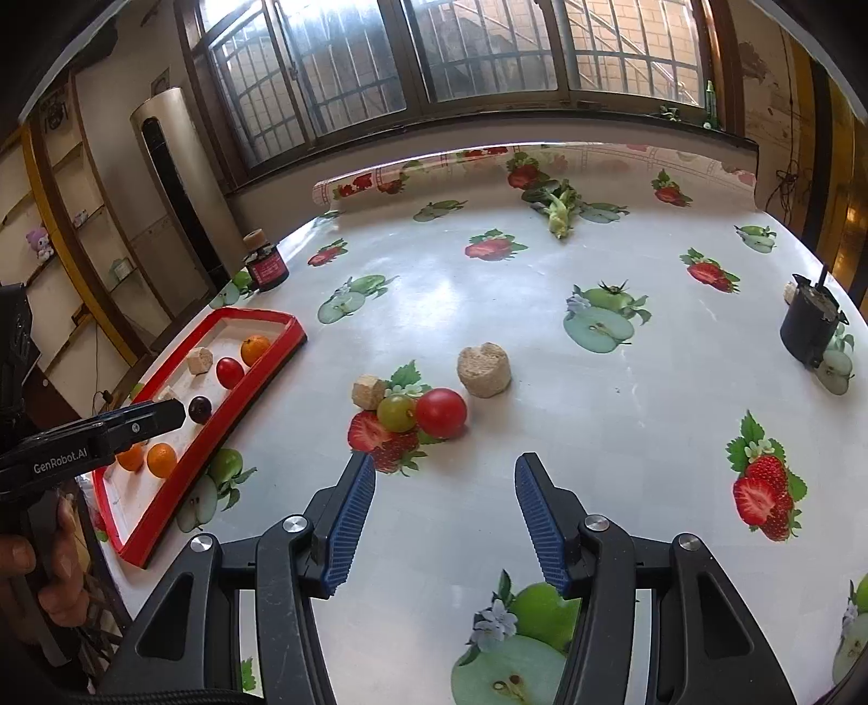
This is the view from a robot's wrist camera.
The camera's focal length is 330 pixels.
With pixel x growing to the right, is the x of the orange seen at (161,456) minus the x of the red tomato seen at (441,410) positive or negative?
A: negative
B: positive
A
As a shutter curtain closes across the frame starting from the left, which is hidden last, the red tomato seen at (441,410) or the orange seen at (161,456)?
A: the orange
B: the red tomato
B
